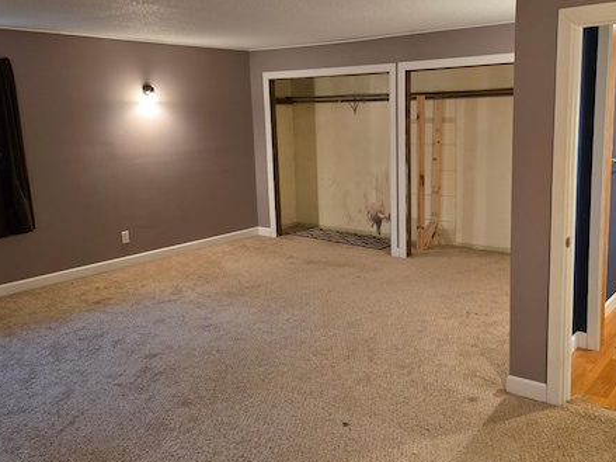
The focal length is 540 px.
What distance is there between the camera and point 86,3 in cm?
352

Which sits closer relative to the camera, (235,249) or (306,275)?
(306,275)

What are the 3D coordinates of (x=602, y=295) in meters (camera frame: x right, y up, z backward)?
(1.86, -0.41, -3.32)

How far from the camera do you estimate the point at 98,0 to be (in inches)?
135

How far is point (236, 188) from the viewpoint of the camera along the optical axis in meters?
6.51

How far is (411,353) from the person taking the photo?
3.39 m

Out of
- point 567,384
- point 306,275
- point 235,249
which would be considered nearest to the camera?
point 567,384

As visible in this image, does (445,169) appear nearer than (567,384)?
No

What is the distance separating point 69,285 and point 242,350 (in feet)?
7.53

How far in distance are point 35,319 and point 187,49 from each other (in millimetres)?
3077

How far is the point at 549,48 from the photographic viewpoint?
240 cm

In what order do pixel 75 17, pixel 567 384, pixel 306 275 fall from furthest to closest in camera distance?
pixel 306 275 → pixel 75 17 → pixel 567 384

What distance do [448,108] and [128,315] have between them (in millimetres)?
3763

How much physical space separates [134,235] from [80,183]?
2.47 ft

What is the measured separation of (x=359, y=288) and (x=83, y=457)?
260cm

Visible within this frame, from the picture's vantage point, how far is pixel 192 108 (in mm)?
5943

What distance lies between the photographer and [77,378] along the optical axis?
3.33 metres

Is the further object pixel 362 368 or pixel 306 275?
pixel 306 275

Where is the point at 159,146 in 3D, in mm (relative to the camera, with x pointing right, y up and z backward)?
(-1520, 875, -5710)

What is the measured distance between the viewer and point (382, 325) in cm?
386

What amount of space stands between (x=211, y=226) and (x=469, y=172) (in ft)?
9.72

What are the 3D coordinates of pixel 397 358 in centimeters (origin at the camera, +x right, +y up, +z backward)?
(55, -77, -332)

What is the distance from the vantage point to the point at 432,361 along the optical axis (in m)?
3.26
